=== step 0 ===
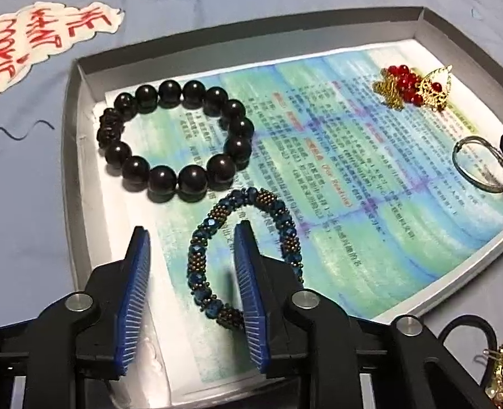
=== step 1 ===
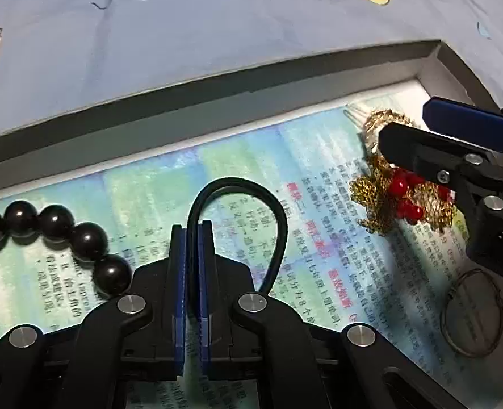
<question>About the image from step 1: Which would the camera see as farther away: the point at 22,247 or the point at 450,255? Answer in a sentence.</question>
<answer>From the camera's viewpoint, the farther of the point at 22,247 and the point at 450,255 is the point at 450,255.</answer>
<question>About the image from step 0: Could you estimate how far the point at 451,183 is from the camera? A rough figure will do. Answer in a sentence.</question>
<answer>The point at 451,183 has a depth from the camera of 19 cm.</answer>
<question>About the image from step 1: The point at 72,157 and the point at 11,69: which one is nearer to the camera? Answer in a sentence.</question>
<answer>The nearer to the camera, of the point at 72,157 and the point at 11,69, is the point at 72,157.</answer>
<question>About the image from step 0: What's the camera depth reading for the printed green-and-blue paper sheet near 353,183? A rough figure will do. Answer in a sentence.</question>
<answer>The distance between the lens and the printed green-and-blue paper sheet near 353,183 is 18 cm.</answer>
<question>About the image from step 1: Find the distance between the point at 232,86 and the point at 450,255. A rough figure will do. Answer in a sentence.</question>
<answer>The straight-line distance between the point at 232,86 and the point at 450,255 is 13 cm.</answer>
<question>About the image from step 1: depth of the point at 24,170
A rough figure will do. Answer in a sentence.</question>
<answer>The point at 24,170 lies at roughly 11 cm from the camera.</answer>
